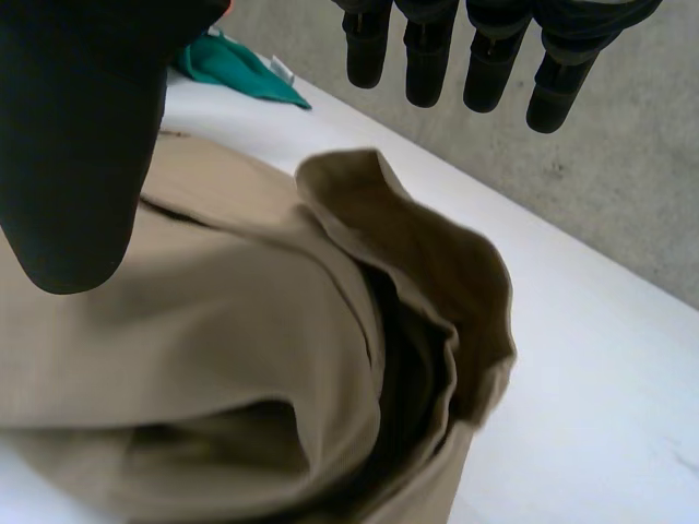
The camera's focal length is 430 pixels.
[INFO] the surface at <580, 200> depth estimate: 62.8 cm
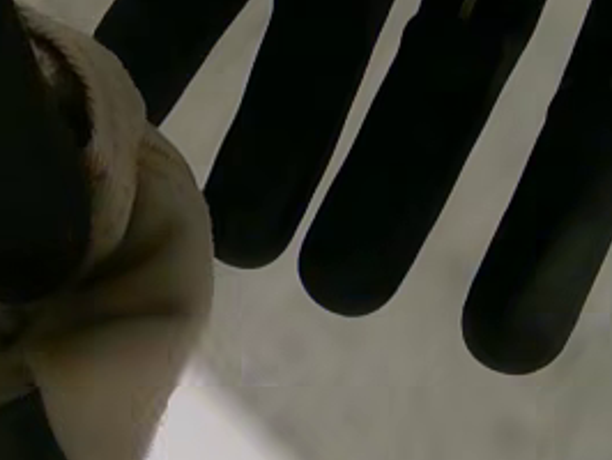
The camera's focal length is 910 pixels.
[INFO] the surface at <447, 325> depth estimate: 54.1 cm
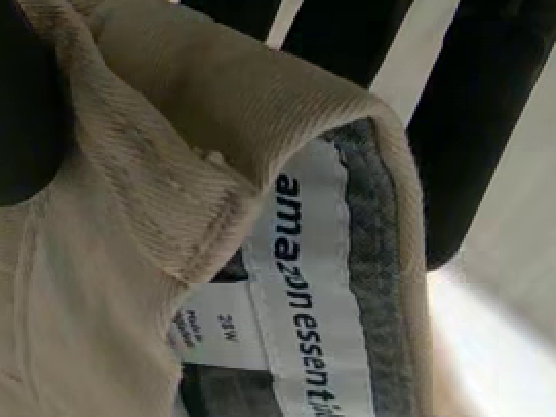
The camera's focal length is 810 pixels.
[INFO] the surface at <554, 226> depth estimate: 64.4 cm
